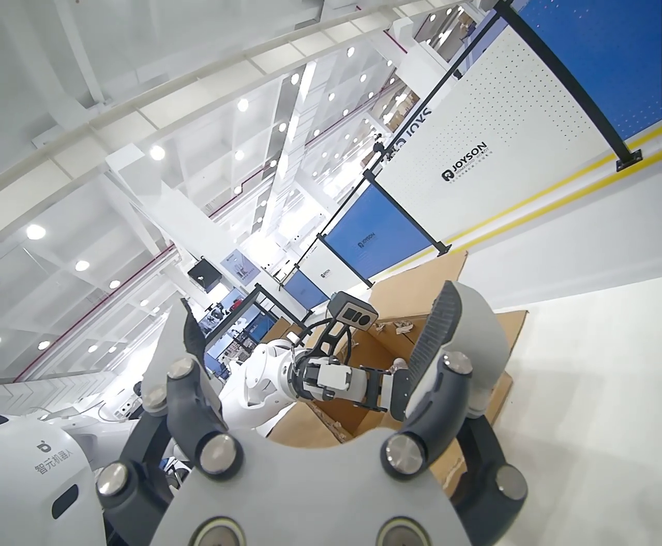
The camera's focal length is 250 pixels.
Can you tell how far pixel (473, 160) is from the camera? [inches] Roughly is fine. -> 73 in
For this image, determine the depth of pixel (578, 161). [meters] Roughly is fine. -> 1.45 m
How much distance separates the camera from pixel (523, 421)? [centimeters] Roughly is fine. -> 34 cm
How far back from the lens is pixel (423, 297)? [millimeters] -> 436 mm
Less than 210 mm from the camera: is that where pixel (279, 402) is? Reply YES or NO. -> NO
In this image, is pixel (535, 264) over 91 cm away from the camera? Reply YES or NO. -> YES
